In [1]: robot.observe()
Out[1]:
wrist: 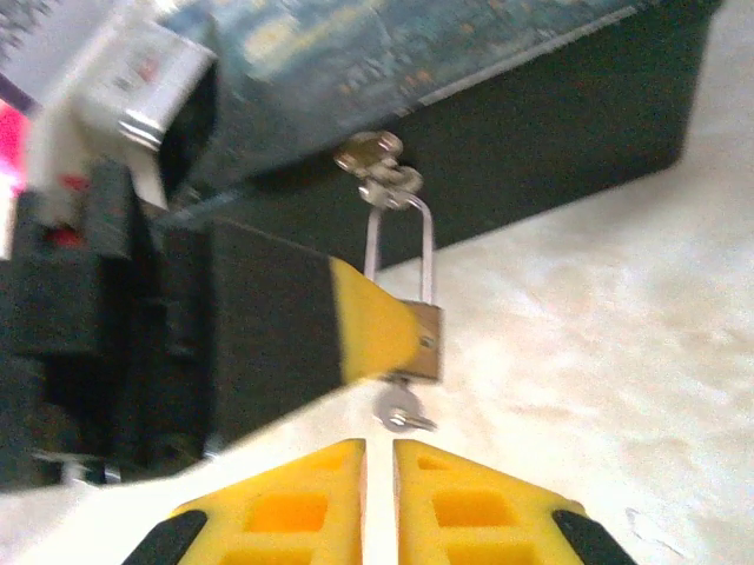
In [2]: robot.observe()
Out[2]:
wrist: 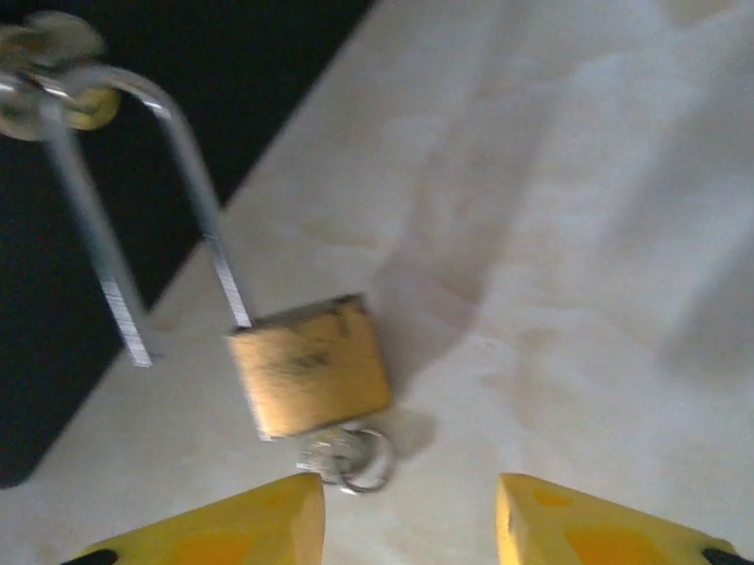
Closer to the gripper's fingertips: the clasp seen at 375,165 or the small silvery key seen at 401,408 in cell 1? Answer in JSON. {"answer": "small silvery key"}
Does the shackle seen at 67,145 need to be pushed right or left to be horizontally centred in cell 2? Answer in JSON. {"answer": "right"}
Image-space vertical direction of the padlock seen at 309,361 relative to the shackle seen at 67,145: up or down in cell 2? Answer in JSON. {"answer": "down"}
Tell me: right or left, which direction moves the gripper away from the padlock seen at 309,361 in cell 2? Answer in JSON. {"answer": "right"}
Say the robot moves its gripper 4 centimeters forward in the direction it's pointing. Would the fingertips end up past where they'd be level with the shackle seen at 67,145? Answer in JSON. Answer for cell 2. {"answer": true}
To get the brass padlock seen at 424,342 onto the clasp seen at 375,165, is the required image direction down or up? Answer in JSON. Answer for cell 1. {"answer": "up"}
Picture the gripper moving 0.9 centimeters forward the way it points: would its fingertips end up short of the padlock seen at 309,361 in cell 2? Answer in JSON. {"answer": true}
